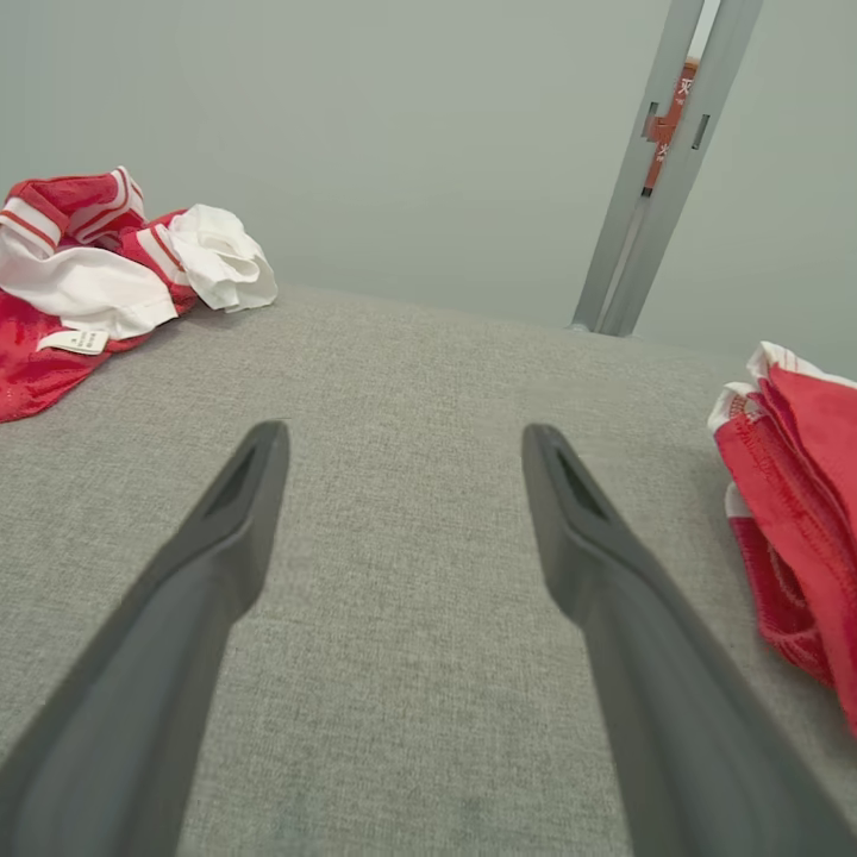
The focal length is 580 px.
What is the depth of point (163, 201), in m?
0.717
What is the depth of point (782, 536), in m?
0.207
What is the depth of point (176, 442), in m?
0.269
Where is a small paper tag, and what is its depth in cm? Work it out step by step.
Location: (73, 341)
Endpoints: (40, 340), (105, 343)
Apparent size = sqrt((105 - 40)^2 + (343 - 340)^2) = 65 px
Real size ≈ 3.2 cm
Depth = focal length * real size / apparent size = 580 * 3.2 / 65 = 28.6 cm
